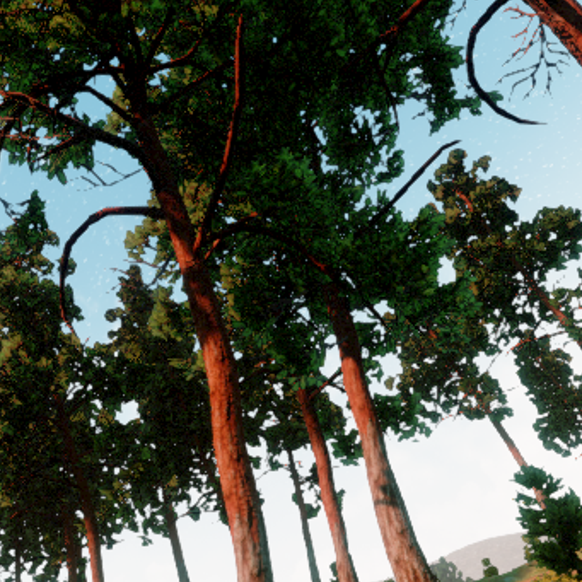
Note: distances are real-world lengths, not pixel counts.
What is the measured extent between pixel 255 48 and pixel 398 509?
9.76 m

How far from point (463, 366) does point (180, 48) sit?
43324 millimetres

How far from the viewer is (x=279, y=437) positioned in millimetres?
38397

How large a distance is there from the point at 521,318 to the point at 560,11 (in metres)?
34.6

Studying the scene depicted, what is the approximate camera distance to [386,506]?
11783mm

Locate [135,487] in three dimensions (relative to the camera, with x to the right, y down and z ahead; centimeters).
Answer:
(-777, 986, 2530)

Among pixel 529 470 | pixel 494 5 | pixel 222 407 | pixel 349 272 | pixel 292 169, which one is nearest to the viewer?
pixel 222 407

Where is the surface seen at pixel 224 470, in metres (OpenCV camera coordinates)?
(-0.86, 2.31, 6.60)

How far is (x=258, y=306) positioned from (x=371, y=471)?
5.50 metres

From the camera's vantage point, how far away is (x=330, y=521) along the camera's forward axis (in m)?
15.4

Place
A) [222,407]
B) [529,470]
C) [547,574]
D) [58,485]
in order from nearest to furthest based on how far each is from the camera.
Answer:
1. [222,407]
2. [529,470]
3. [547,574]
4. [58,485]

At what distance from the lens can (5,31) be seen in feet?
27.0

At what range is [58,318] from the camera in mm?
32625

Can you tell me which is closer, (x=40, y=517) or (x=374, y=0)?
(x=374, y=0)

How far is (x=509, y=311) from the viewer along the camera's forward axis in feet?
138

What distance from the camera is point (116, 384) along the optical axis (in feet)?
91.8

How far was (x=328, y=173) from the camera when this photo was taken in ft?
68.6

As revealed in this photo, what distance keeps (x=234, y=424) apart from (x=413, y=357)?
4417 cm

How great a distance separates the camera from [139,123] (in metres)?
9.52

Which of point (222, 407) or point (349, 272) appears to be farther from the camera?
point (349, 272)

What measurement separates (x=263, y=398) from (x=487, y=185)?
2404 cm

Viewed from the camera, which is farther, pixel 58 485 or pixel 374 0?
pixel 58 485

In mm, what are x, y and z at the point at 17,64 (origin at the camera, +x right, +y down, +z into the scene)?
(-3484, -2775, 7143)
